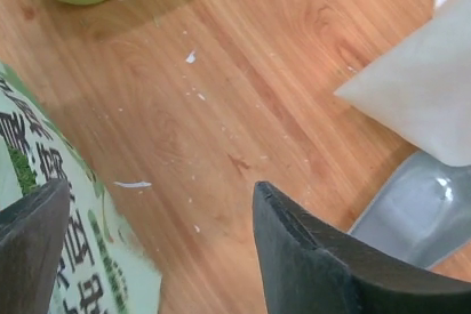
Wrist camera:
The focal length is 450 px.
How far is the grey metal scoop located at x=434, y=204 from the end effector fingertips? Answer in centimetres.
Looks like 34.7 centimetres.
